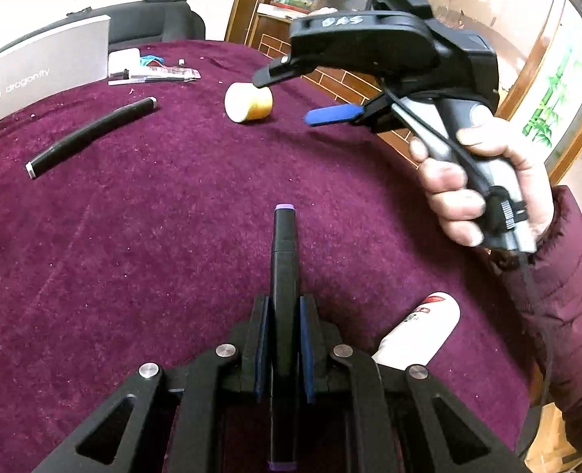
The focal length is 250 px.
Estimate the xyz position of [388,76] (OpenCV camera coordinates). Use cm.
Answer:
(6.7, -10.9, 13.5)

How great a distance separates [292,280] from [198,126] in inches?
6.80

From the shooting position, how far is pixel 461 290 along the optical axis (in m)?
0.19

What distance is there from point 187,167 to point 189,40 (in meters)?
0.48

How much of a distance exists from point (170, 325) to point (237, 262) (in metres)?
0.05

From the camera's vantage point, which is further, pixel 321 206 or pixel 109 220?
pixel 321 206

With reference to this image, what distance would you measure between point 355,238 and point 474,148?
4.15 inches

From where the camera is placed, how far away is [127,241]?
0.396 feet

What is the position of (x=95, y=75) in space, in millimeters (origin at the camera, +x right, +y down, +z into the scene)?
(-266, -226, 210)

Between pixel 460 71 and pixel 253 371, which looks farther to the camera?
pixel 460 71

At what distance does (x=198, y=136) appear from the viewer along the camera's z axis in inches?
7.77

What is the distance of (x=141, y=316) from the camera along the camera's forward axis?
0.332 ft

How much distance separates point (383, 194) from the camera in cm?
22.7

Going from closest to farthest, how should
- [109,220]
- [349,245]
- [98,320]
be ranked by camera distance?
[98,320]
[109,220]
[349,245]

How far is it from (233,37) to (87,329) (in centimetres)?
163.9

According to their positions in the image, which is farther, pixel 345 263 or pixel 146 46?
pixel 146 46

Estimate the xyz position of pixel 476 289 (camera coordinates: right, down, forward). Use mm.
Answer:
(185, 51, 194)

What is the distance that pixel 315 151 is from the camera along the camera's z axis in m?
0.23

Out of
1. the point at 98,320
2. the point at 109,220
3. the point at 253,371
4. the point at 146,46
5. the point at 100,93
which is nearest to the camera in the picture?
the point at 253,371

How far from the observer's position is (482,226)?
0.380ft

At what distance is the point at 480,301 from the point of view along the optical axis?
0.613 ft

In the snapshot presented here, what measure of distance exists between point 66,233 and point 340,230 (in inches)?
7.33

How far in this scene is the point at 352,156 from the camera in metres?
0.25
